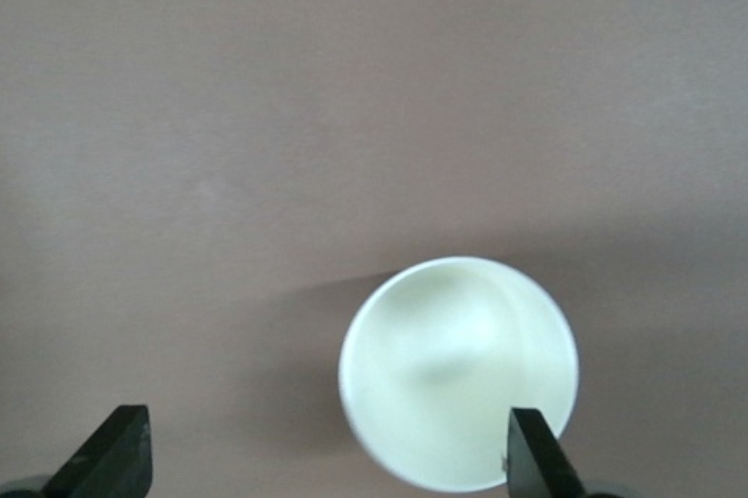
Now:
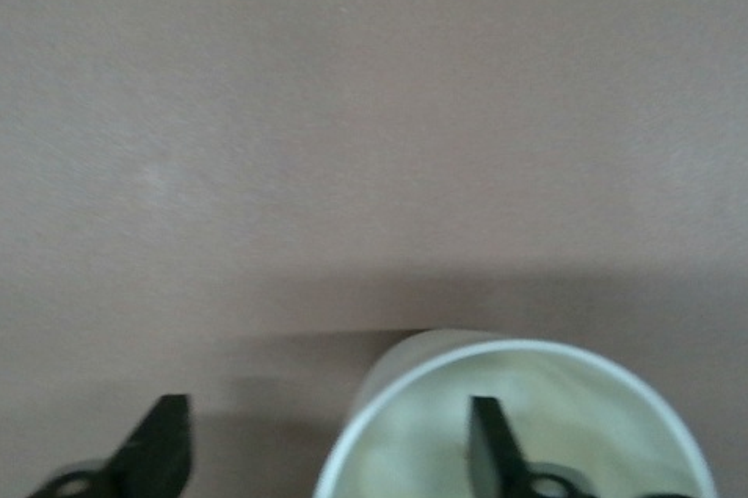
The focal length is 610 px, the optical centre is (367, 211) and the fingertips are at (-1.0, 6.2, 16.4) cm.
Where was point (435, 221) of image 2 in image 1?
[405, 193]
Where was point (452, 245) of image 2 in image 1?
[419, 208]
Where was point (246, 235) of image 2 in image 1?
[276, 221]
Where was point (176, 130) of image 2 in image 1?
[217, 155]
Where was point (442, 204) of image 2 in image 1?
[409, 180]
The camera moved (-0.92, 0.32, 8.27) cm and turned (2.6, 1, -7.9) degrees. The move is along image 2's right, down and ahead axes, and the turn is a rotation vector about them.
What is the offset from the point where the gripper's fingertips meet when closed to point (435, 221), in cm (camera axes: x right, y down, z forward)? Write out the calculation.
Match in image 1: (405, 193)
Lens distortion: small
Without the rotation = (405, 193) rotated by (-2.6, -1, 7.9) degrees = (395, 225)
Disparity in x = 395 - 435 = -40 px
Pixels from centre = 395 - 367 = 28 px
Depth = (focal length * move right - pixels from centre * move ahead) / disparity = (610 * (-0.92) - 28 * 8.27) / (-40) = (-561.2 - 231.56) / (-40) = -792.76 / (-40) = 19.8 cm
Right of the camera = (x - centre x) * depth / focal length = (435 - 367) * 19.8 / 610 = 2.2 cm
Down from the camera = (y - centre y) * depth / focal length = (221 - 211) * 19.8 / 610 = 0.3 cm
Offset = (right, down, depth) - fingertips = (2.2, 0.3, 19.8) - (-1.0, 6.2, 16.4) = (3.2, -5.9, 3.4) cm
Between the fingers? no
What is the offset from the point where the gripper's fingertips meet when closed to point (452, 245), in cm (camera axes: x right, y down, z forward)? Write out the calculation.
Match in image 1: (419, 208)
Lens distortion: small
Without the rotation = (419, 208) rotated by (-2.6, -1, 7.9) degrees = (406, 242)
Disparity in x = 406 - 452 = -46 px
Pixels from centre = 406 - 367 = 39 px
Depth = (focal length * move right - pixels from centre * move ahead) / disparity = (610 * (-0.92) - 39 * 8.27) / (-46) = (-561.2 - 322.53) / (-46) = -883.73 / (-46) = 19.2 cm
Right of the camera = (x - centre x) * depth / focal length = (452 - 367) * 19.2 / 610 = 2.7 cm
Down from the camera = (y - centre y) * depth / focal length = (245 - 211) * 19.2 / 610 = 1.1 cm
Offset = (right, down, depth) - fingertips = (2.7, 1.1, 19.2) - (-1.0, 6.2, 16.4) = (3.7, -5.1, 2.8) cm
Between the fingers? no
